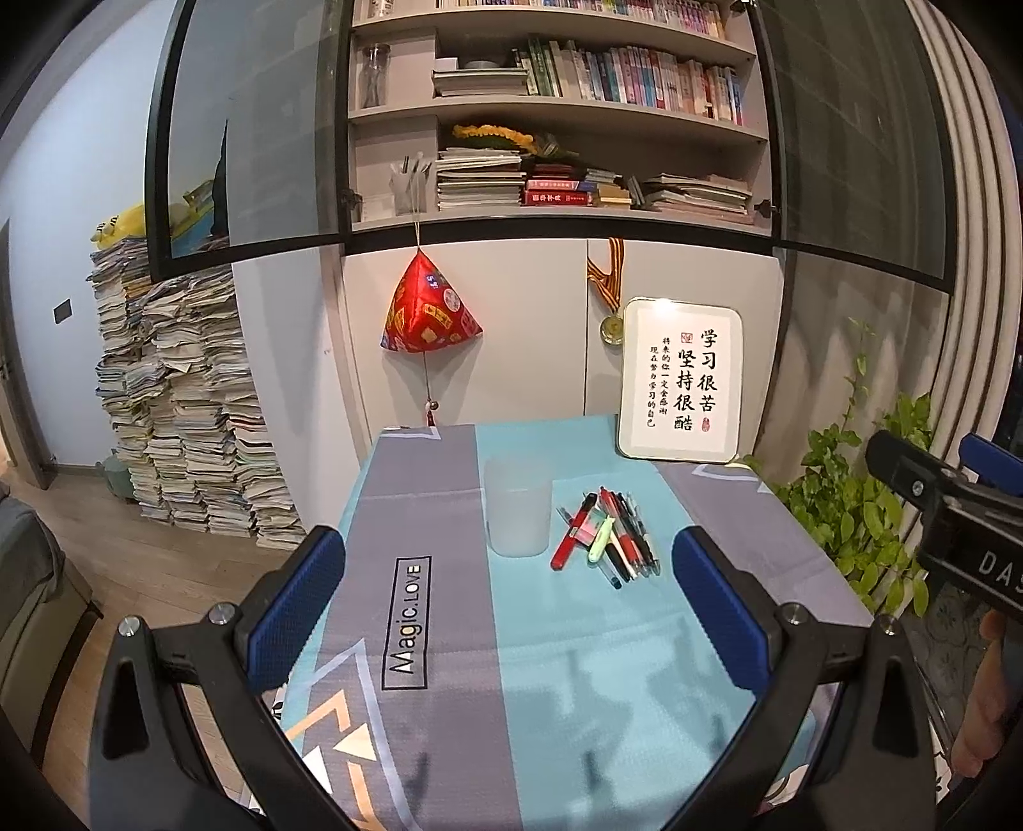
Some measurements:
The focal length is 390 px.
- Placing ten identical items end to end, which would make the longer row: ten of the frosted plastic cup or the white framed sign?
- The white framed sign
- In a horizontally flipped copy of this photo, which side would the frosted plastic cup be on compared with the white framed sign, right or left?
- Right
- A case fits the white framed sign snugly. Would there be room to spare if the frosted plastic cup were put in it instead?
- Yes
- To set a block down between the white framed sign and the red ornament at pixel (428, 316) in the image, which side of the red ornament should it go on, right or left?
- Right
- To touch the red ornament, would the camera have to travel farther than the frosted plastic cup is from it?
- Yes
